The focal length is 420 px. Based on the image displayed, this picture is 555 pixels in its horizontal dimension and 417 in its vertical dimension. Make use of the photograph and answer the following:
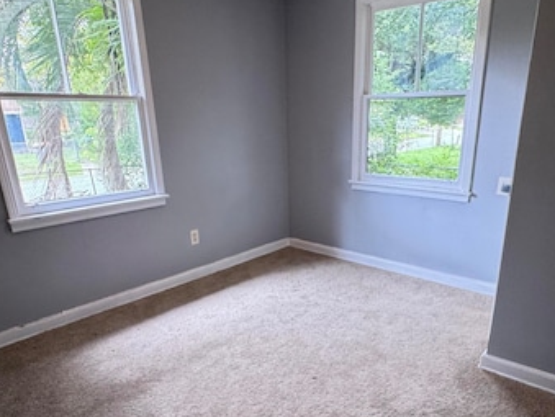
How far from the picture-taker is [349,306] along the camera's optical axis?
2935 mm

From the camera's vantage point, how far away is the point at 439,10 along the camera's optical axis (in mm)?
3148

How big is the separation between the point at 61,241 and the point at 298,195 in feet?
7.18

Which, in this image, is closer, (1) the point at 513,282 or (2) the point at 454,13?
(1) the point at 513,282

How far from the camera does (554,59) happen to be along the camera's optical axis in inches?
68.8

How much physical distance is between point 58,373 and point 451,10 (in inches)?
135

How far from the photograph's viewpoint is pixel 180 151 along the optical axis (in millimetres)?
3397

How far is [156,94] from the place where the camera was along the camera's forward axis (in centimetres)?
320

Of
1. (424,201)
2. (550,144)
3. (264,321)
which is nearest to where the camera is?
(550,144)

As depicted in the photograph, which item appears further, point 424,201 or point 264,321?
point 424,201

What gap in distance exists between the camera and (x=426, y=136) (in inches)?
131

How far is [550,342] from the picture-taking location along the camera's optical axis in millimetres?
1889

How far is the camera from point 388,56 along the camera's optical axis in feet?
11.4

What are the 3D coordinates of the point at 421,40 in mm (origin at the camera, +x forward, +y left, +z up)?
(3268, -1089, 1224)

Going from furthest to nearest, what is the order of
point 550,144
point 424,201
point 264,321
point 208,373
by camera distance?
point 424,201, point 264,321, point 208,373, point 550,144

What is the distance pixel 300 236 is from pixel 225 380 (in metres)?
2.35

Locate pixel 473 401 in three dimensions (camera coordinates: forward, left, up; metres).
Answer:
(1.86, -0.95, -0.94)

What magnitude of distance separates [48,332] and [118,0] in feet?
7.23

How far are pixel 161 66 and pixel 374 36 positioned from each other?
1680 mm

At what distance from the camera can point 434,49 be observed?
3206mm

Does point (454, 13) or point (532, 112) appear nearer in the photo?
point (532, 112)

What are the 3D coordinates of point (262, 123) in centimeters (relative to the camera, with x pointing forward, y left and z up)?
(398, 12, 73)

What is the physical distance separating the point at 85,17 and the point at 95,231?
53.0 inches
